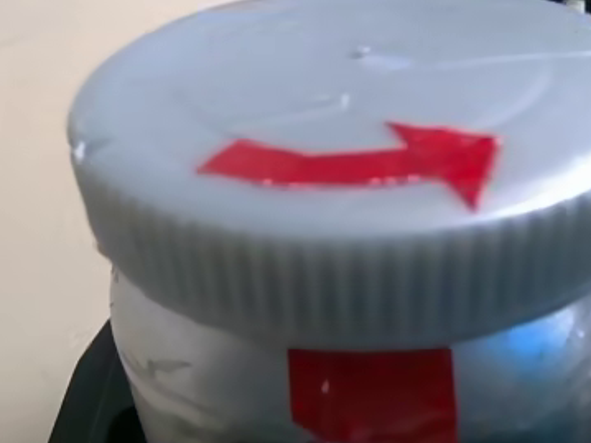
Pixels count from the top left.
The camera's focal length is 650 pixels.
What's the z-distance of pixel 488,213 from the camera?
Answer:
Around 54 millimeters.
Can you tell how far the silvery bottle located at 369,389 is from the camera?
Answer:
Close to 62 millimeters.
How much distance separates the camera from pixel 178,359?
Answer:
That's 70 millimeters.
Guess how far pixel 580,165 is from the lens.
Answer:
Around 57 millimeters.
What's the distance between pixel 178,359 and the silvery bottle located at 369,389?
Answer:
About 21 millimeters.
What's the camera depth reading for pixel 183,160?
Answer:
Pixel 183,160 sits about 61 millimeters away.
